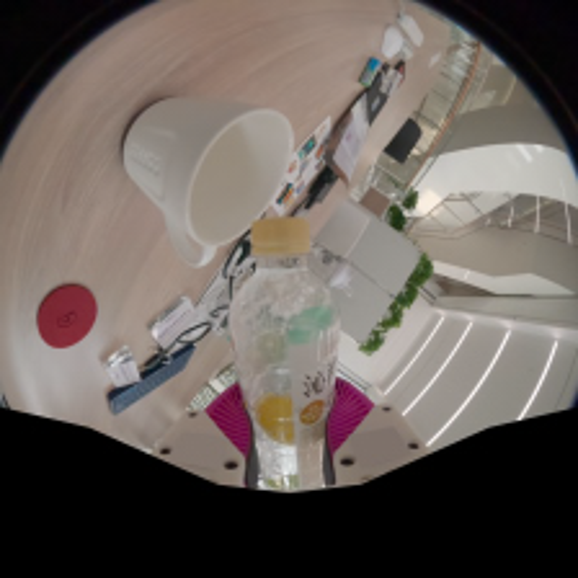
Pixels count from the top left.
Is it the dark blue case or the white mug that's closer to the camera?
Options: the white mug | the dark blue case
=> the white mug
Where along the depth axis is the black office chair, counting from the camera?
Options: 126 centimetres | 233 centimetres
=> 126 centimetres
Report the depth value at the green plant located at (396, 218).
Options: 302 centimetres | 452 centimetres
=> 302 centimetres
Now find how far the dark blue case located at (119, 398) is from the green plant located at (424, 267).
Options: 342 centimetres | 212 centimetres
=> 342 centimetres
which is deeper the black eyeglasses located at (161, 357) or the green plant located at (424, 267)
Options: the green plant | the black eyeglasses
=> the green plant
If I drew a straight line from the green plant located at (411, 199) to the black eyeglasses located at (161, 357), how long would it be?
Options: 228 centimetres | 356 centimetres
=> 356 centimetres
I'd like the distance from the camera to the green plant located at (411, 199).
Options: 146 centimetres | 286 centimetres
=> 286 centimetres
